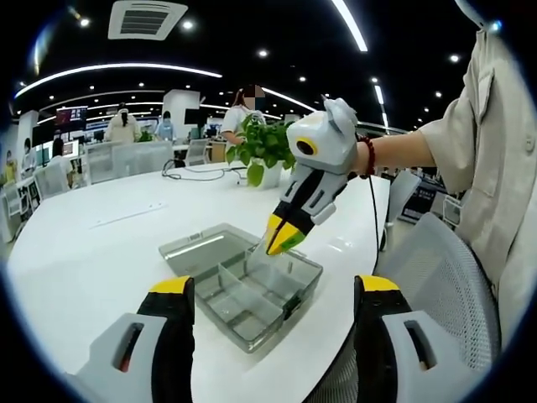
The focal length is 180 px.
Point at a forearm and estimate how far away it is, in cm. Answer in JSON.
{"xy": [401, 150], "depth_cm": 20.5}
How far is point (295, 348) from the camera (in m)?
0.158
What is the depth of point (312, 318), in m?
0.204
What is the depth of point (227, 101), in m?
5.253
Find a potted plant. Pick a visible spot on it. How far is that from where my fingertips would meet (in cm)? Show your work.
Where the fingertips would meet: at (277, 283), depth ≈ 11.6 cm
Potted plant: at (263, 151), depth ≈ 69.3 cm
Ahead = object depth - fingertip depth = 69.3 - 11.6 = 57.7 cm
Right of the fingertips ≈ -3.8 cm
Down from the fingertips ≈ -25.6 cm
Straight-line distance = √(ahead² + right² + down²) = √(57.7² + (-3.8)² + (-25.6)²) = 63.2 cm
